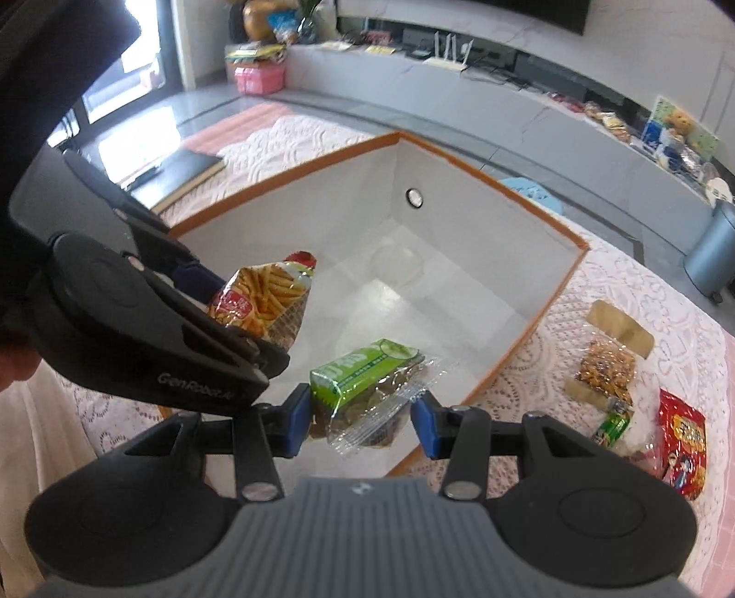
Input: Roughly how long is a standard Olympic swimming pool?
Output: 50 metres
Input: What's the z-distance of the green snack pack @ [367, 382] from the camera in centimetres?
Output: 12.8 centimetres
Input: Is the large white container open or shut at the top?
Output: The white container is open at the top.
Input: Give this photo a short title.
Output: Grippers handling snack packs
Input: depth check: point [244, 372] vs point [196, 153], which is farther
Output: Point [196, 153]
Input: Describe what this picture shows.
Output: Two black grippers hold packaged snacks over a white box with brown edges on a lace-covered table, with more packets lying to the right.
